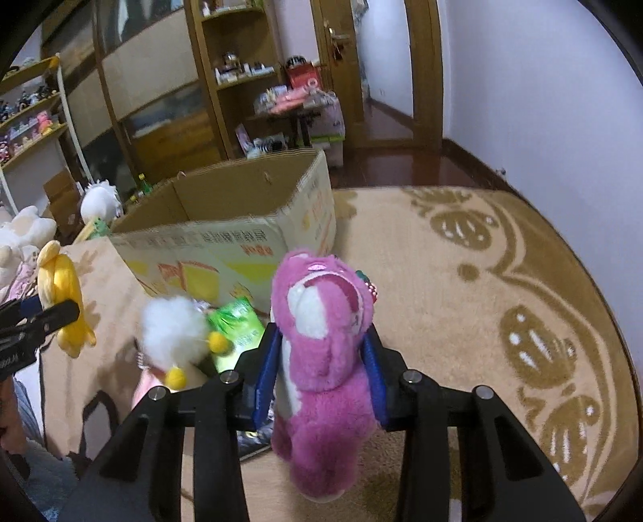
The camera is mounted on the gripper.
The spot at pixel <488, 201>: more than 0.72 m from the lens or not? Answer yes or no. No.
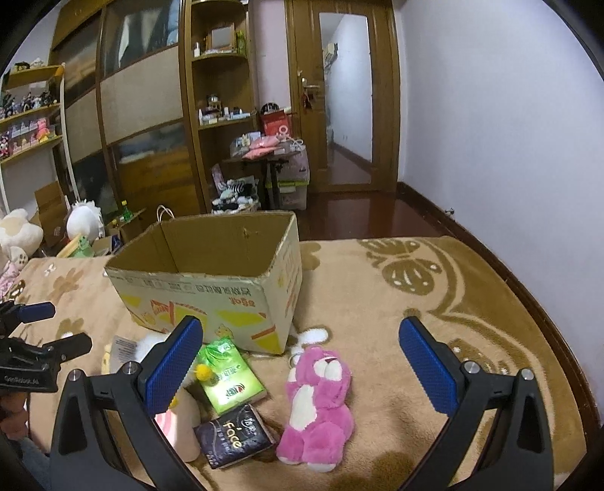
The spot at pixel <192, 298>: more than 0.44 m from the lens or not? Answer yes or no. No.
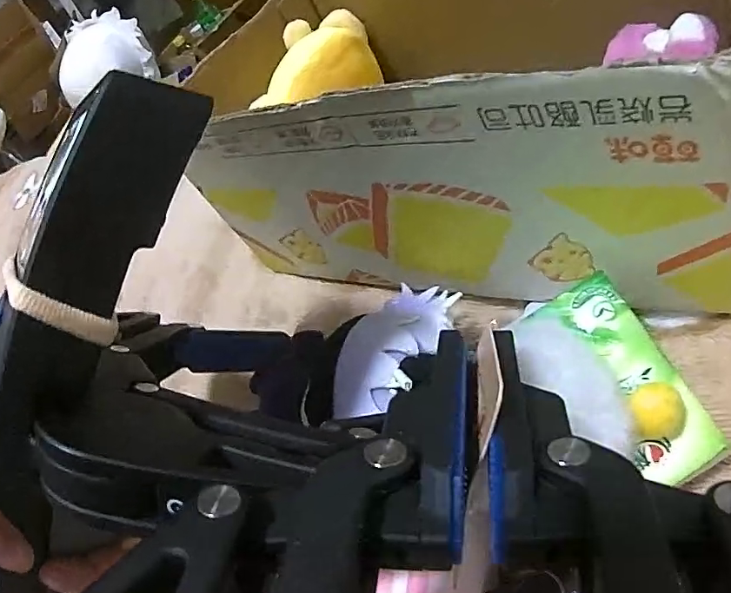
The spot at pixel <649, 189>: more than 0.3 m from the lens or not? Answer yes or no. No.
